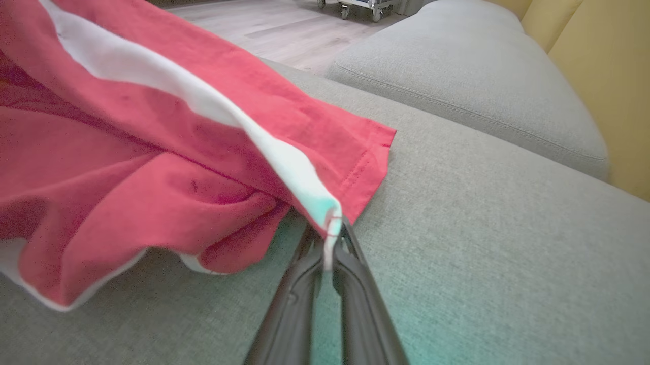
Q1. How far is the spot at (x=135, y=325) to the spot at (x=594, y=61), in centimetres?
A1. 109.8

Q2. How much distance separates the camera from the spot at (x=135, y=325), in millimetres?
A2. 100

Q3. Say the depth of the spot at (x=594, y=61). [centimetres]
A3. 65.4

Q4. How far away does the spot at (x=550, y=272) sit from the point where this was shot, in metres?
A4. 0.144

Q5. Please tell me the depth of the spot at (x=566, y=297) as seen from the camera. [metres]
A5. 0.135

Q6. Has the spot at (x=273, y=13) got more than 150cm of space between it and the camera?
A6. Yes.

